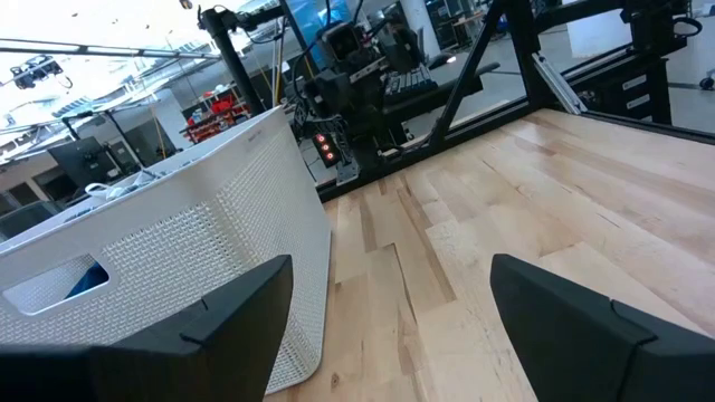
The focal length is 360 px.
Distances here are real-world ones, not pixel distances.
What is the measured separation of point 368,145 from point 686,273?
55.2cm

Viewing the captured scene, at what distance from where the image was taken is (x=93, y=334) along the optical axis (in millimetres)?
290

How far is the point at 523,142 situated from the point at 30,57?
5411mm

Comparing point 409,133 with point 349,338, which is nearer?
point 349,338

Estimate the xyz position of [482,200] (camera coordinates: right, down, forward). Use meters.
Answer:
(0.168, -0.005, 0.499)

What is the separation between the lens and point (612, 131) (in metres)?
0.513

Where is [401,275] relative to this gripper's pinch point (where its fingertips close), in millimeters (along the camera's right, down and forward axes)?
(38, 64, 316)

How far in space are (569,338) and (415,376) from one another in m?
0.248

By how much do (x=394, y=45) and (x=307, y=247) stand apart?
12.72 inches

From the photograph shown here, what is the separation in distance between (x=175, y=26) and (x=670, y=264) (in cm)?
518.7

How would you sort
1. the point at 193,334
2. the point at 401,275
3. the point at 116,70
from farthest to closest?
the point at 116,70, the point at 401,275, the point at 193,334

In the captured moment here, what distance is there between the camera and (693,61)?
2.604 metres

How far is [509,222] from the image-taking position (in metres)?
0.425

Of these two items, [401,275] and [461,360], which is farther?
[401,275]

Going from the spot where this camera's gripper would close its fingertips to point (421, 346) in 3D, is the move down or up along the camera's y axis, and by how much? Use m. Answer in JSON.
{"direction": "down", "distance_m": 0.106}

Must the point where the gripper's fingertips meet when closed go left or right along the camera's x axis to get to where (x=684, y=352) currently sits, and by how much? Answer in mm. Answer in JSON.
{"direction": "right", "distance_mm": 38}

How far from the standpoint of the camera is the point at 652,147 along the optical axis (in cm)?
43.4

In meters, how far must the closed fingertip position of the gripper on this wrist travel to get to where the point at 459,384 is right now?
0.209

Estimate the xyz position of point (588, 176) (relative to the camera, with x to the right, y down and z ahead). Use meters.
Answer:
(0.279, -0.034, 0.441)

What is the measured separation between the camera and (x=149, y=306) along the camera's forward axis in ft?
0.927

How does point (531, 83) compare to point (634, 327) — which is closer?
point (634, 327)

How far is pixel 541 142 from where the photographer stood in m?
0.584

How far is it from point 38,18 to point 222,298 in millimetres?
5468

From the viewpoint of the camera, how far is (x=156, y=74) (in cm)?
436.4

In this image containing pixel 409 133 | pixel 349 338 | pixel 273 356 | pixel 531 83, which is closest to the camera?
pixel 273 356

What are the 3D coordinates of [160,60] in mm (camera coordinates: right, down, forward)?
(-2423, -1736, 4337)

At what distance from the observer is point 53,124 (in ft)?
13.915
